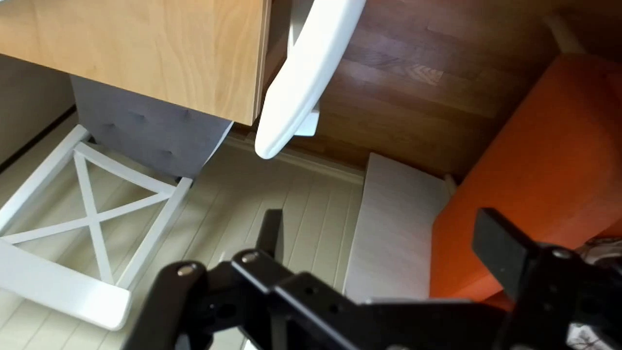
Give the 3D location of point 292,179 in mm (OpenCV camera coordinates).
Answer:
(-89, 8, 1527)

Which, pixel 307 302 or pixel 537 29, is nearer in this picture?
pixel 307 302

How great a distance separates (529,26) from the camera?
42.45 inches

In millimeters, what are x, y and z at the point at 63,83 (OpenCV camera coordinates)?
(-1018, -382, 1454)

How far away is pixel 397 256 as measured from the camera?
3.925ft

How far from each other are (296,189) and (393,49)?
0.657 meters

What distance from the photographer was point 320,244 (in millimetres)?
1336

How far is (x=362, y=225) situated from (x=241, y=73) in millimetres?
875

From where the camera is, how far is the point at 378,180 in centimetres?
144.8

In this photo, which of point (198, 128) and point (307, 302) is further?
point (198, 128)

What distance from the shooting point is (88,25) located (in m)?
0.498

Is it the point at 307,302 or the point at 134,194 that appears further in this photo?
the point at 134,194

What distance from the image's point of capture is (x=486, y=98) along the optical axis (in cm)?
126.4

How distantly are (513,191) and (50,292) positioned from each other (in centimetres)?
118.4

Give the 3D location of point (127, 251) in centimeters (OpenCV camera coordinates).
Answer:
(-58.1, 23.1, 111.3)

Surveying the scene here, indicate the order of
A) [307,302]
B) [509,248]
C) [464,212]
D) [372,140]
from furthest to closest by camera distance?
[372,140], [464,212], [509,248], [307,302]

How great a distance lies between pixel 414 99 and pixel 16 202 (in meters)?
1.294

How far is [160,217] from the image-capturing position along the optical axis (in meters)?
1.075

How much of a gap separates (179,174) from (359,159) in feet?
2.610

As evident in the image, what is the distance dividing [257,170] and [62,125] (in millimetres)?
804

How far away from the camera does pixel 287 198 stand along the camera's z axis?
1447 millimetres

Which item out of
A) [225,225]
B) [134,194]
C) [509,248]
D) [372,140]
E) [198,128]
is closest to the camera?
[509,248]

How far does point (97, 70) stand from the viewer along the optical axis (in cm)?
54.8
